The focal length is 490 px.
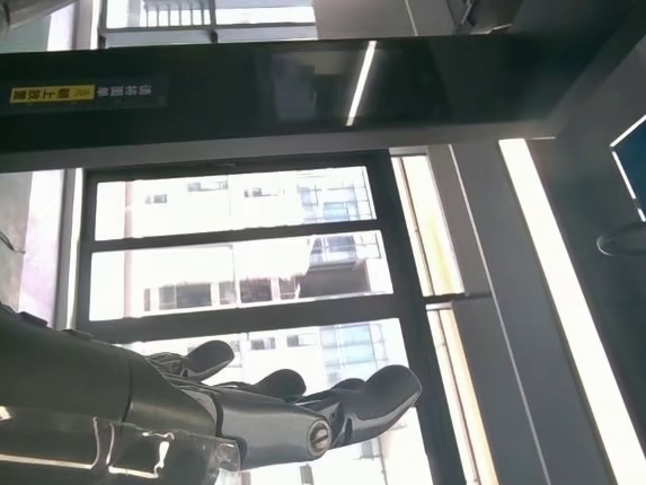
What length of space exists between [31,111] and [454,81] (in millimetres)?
464

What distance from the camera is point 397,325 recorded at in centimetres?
300.7

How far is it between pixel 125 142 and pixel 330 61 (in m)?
0.25

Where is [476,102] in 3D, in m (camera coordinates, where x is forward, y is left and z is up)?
(0.566, -0.172, 0.158)

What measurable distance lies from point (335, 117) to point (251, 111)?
9.1 centimetres

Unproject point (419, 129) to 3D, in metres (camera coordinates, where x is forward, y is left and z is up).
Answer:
(0.545, -0.105, 0.124)

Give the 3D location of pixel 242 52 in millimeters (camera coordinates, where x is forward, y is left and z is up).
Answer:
(556, 92, 218)

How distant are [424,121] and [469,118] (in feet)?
0.17

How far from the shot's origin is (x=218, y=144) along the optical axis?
0.52 meters

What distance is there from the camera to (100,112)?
0.50m

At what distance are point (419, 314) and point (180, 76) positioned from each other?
2703 mm

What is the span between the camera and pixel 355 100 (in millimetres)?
547

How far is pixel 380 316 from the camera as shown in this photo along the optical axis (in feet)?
9.92

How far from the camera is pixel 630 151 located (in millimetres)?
1641

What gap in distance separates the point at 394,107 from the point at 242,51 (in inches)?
7.26

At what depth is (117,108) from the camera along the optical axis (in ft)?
1.65

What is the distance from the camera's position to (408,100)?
555 mm

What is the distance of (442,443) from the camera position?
268.9cm
